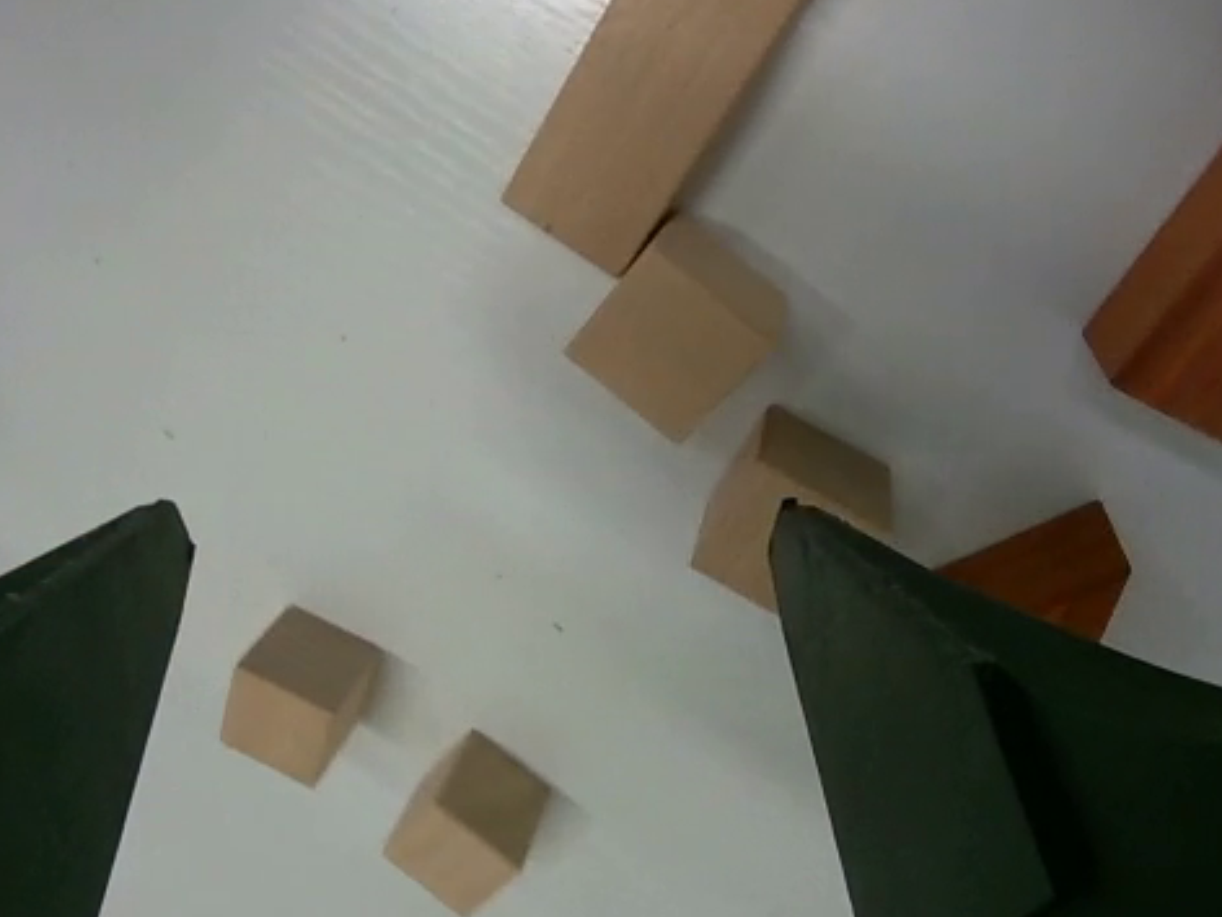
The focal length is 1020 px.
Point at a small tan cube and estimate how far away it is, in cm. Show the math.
Pixel: (464, 835)
Edges: (424, 884), (521, 763)
Apparent size = sqrt((521 - 424)^2 + (884 - 763)^2) = 155 px
Physical size: about 4.1 cm
Distance from the camera = focal length * physical size / apparent size = 1020 * 4.1 / 155 = 27.0 cm
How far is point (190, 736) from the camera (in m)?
0.32
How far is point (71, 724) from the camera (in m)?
0.12
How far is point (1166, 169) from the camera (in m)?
0.18
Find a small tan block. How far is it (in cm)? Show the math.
Pixel: (682, 330)
Edges: (624, 400), (742, 259)
Apparent size = sqrt((742 - 624)^2 + (400 - 259)^2) = 184 px
Physical size: about 3.8 cm
Distance from the camera = focal length * physical size / apparent size = 1020 * 3.8 / 184 = 21.1 cm
